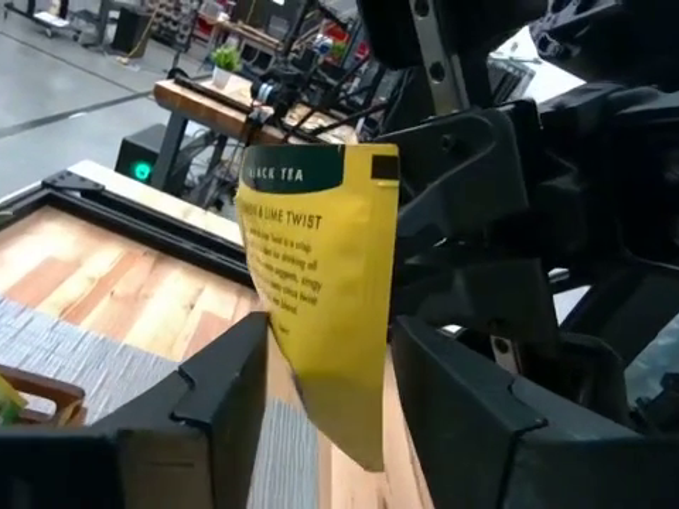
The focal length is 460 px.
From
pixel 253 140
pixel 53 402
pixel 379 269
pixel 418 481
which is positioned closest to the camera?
pixel 379 269

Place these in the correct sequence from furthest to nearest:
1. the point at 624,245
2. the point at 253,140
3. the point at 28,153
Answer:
the point at 28,153 → the point at 253,140 → the point at 624,245

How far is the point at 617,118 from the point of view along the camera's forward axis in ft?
0.43

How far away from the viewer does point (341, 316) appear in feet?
0.30

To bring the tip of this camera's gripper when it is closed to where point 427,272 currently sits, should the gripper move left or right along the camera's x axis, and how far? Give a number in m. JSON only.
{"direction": "right", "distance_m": 0.027}

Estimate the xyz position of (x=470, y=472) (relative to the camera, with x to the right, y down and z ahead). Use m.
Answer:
(0.020, 0.034, 0.073)

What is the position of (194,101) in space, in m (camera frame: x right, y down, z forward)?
(-0.518, -0.547, 1.595)

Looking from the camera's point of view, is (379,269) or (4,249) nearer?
(379,269)

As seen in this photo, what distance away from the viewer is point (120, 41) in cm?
492.6

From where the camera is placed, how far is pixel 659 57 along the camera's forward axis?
0.19 metres

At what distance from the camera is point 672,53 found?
18.3 centimetres

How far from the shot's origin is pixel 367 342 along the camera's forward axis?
0.304 ft

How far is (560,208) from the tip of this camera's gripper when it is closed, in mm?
80

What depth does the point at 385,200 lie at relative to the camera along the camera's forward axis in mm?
86

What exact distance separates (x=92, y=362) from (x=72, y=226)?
0.802ft

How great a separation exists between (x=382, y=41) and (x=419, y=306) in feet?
0.29

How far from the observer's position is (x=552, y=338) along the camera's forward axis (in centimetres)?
14.7

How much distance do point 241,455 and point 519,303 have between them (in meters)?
0.10

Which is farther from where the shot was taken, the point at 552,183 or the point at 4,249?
the point at 4,249

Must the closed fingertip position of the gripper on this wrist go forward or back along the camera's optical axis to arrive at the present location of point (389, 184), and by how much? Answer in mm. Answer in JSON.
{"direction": "back", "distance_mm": 24}

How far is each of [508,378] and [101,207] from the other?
0.63 meters

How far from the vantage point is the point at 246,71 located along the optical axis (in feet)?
6.85

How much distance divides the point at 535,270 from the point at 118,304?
1.473ft

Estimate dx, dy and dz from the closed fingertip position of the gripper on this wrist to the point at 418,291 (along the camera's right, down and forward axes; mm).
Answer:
(24, -8, 39)

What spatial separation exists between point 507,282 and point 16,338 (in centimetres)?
41.0

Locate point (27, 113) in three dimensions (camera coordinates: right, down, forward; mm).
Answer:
(-2225, -1007, 3068)

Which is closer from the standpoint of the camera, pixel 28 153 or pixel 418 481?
pixel 418 481
